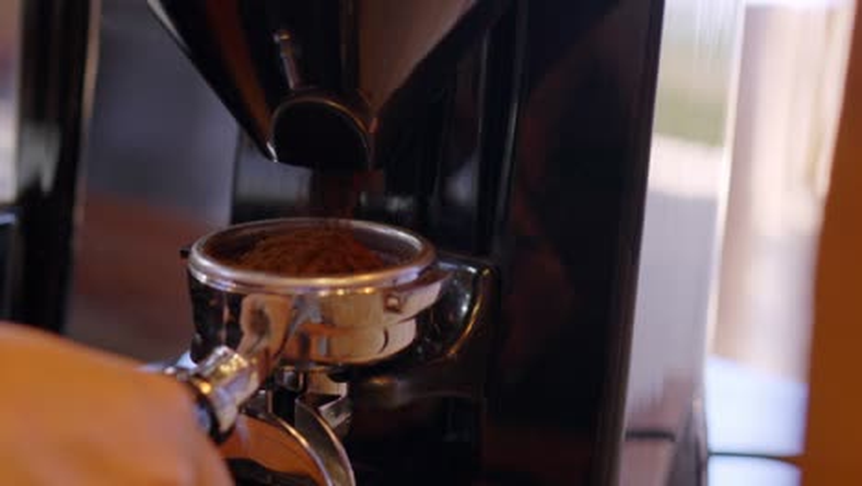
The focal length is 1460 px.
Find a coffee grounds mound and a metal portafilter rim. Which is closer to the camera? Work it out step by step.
Coffee grounds mound: pixel (312, 253), depth ≈ 44.3 cm
Metal portafilter rim: pixel (282, 284), depth ≈ 39.7 cm
Comparison: 39.7 < 44.3
Closer: metal portafilter rim
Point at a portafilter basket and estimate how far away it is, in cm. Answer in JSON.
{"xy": [312, 299], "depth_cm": 39.8}
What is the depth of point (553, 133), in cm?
47.6
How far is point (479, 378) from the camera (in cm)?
48.6
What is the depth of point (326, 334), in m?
0.406
